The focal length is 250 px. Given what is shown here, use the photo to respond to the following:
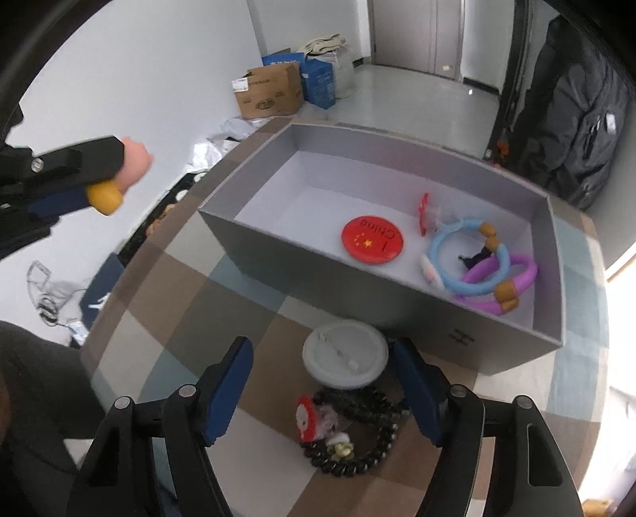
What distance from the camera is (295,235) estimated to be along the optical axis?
0.175m

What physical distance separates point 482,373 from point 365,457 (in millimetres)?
81

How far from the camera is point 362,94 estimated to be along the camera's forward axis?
1232mm

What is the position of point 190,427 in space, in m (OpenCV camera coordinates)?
(-0.039, 0.044, 0.053)

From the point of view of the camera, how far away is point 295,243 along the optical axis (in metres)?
0.094

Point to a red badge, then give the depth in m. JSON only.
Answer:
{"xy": [373, 238], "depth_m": 0.159}

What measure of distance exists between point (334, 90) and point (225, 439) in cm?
150.1

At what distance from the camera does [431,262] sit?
0.453 feet

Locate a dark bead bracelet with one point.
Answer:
(357,449)

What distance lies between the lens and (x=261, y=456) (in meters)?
0.105

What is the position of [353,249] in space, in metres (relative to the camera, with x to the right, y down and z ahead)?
(0.019, -0.018, 0.157)

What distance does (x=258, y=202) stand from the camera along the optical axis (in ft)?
0.508

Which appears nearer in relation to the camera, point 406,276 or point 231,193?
point 231,193

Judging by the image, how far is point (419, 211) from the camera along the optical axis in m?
0.150

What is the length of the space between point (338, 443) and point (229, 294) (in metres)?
0.115

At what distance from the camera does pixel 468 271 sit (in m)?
0.139

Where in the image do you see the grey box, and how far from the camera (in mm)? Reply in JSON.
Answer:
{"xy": [397, 294], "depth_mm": 87}

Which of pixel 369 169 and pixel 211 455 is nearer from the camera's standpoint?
pixel 211 455

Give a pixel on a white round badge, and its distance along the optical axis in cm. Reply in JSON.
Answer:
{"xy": [345, 358], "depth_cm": 11.4}

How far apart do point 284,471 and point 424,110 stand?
1.557 m

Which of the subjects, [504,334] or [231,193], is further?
[231,193]

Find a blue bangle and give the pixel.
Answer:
(469, 258)

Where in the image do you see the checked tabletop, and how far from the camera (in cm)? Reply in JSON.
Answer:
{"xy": [167, 286], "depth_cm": 16.6}
